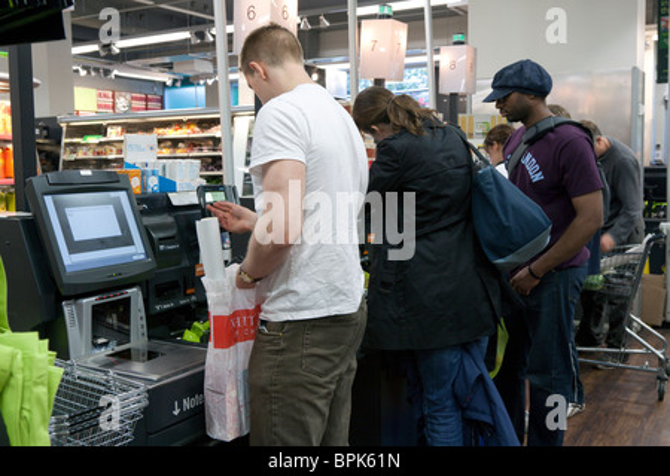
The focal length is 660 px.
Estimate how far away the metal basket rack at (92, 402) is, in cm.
159.3
